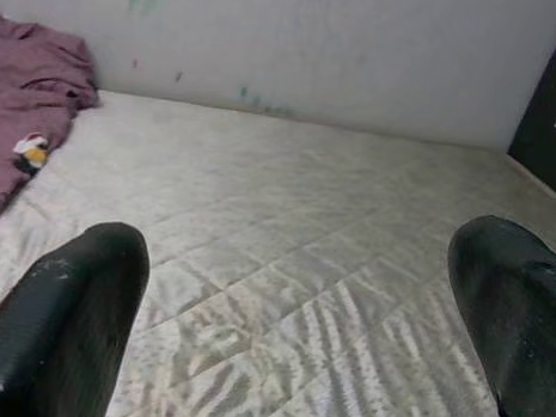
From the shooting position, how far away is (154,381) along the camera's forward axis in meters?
0.54

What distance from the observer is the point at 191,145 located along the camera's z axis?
109.2cm

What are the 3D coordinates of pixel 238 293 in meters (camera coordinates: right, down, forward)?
(-0.057, 0.124, 0.698)

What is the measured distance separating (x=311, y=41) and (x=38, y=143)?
0.74 m

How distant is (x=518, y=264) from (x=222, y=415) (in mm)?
500

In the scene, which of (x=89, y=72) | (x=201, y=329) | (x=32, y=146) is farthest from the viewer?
(x=89, y=72)

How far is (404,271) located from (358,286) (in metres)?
0.11

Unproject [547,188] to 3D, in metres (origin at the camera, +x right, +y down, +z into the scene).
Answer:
(0.720, -0.053, 1.308)

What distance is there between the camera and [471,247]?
9.8 cm

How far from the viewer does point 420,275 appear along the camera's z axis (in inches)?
32.96

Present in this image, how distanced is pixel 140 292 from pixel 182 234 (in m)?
0.70

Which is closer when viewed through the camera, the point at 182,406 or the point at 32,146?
the point at 182,406

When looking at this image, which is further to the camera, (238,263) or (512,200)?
(512,200)

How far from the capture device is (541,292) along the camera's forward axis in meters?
0.07

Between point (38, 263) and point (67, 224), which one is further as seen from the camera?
point (67, 224)

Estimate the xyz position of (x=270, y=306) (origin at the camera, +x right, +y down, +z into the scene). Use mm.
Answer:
(-11, 141, 689)

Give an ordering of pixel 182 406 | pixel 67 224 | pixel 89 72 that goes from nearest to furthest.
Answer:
pixel 182 406 → pixel 67 224 → pixel 89 72

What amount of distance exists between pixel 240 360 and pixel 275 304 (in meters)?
0.12

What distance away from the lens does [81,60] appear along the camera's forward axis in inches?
47.07

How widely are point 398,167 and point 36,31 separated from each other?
950mm

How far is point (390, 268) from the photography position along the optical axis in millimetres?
836

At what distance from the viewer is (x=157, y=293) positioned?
26.09 inches

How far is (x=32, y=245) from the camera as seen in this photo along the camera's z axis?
0.70m
